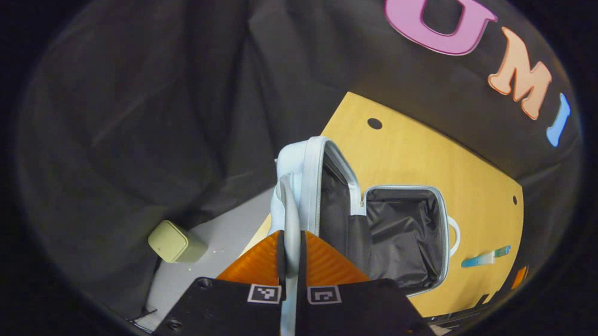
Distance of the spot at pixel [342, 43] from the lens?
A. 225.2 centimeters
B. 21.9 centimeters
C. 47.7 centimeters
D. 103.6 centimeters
C
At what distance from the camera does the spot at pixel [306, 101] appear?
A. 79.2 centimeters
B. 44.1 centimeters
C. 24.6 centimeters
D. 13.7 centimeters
A
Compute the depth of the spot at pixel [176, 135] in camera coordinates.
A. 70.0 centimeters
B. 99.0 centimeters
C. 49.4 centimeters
C
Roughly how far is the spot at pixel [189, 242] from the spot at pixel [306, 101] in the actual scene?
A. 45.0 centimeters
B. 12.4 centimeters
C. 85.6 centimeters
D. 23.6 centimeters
C
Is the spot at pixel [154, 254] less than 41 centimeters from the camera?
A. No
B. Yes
A
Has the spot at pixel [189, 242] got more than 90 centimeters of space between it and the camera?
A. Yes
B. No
B
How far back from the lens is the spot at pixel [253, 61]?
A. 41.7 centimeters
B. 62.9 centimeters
B
